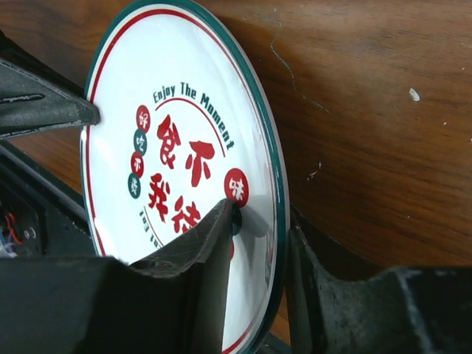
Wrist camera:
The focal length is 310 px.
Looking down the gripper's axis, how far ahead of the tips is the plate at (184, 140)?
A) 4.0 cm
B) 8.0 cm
A)
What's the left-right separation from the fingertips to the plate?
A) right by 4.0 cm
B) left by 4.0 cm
B)
